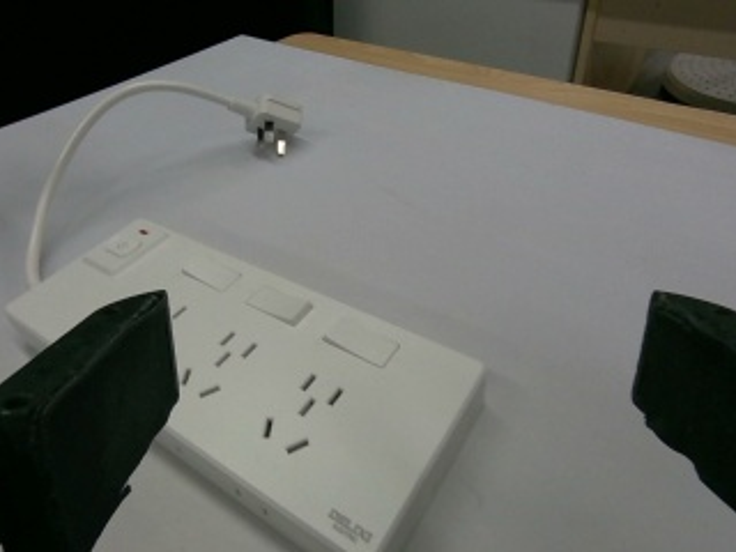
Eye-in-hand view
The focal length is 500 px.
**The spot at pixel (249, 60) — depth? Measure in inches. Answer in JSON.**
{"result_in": 21.4}

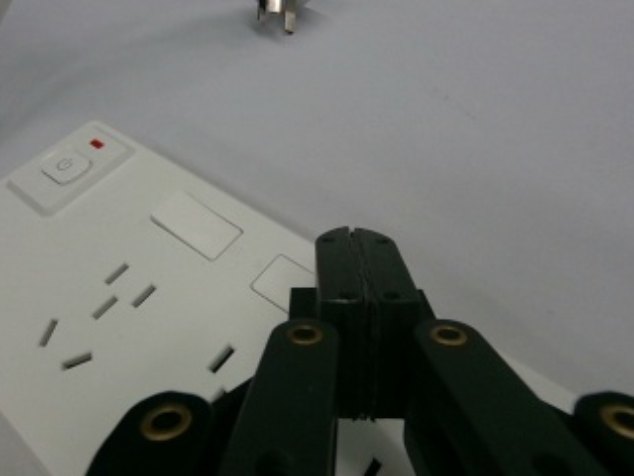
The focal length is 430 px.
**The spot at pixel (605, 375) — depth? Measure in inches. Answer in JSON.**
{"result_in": 4.8}

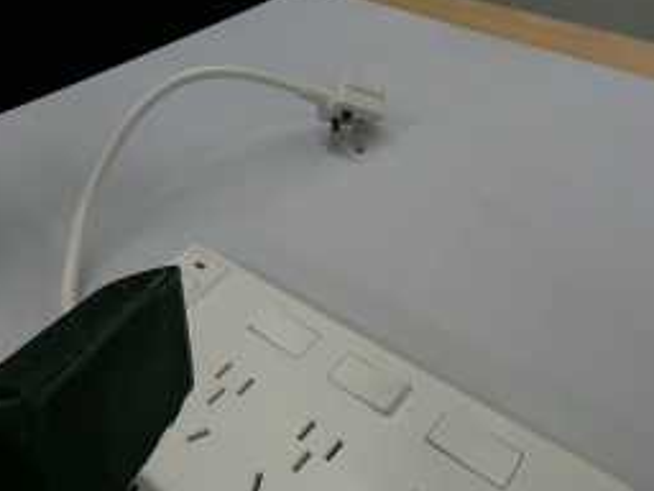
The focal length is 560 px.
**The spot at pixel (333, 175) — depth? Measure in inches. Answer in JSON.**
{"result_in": 13.4}

